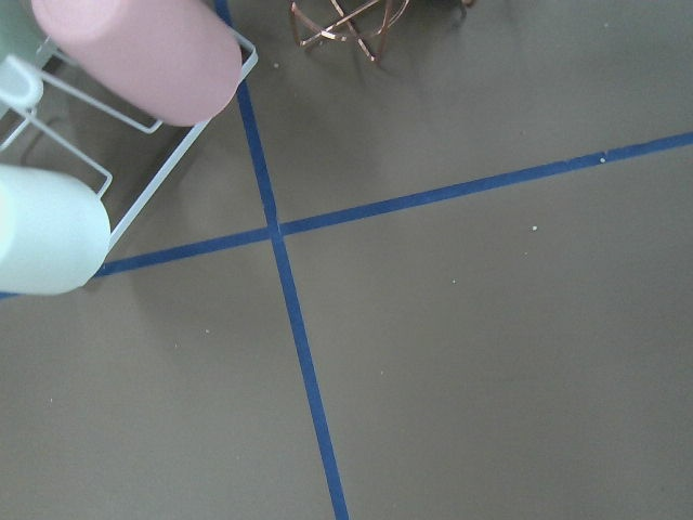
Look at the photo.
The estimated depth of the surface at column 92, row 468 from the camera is 14.7 inches.
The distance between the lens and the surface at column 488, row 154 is 15.4 inches.
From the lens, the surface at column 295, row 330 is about 15.0 inches away.
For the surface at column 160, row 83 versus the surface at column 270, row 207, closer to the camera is the surface at column 160, row 83.
